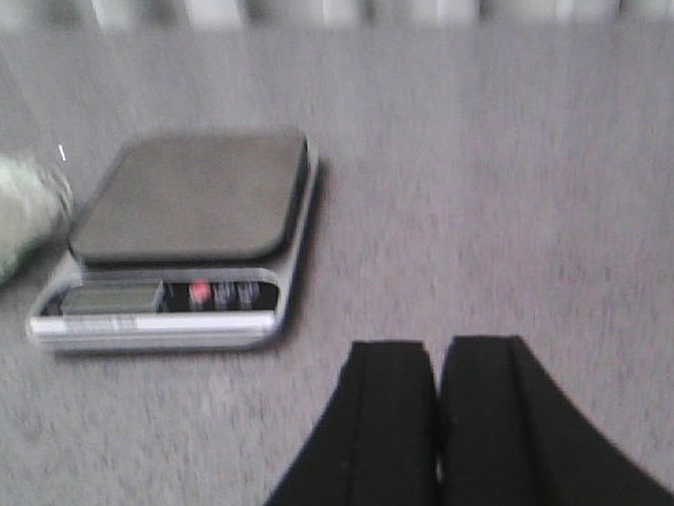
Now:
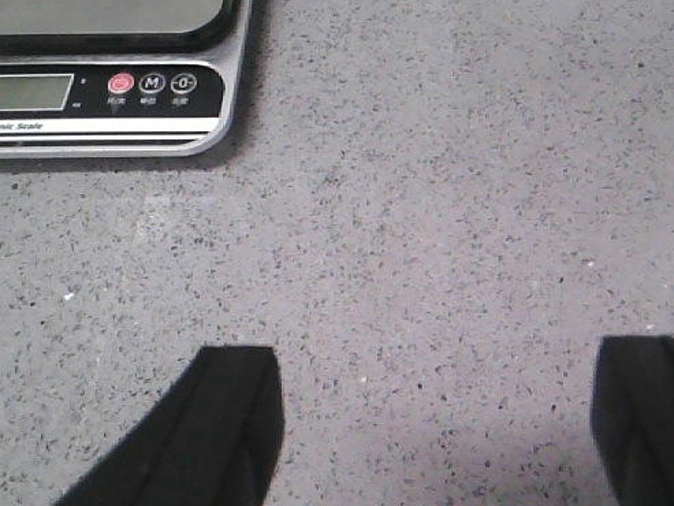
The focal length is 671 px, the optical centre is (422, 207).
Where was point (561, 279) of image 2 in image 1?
hidden
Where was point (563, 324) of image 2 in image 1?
hidden
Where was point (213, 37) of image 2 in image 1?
[273, 252]
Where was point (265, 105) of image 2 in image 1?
[309, 306]
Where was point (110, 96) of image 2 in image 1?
[190, 297]
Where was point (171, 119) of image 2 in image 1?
[238, 314]
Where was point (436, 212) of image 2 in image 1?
hidden
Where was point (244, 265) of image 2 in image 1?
[288, 432]
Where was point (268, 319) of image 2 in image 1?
hidden
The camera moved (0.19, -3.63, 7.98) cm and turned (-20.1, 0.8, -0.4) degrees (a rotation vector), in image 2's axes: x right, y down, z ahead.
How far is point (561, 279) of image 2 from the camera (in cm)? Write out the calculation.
Match in image 1: hidden, so can't triangulate
Depth ≈ 28.7 cm
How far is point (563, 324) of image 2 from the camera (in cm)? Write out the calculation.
Match in image 1: hidden, so can't triangulate
Depth ≈ 27.7 cm
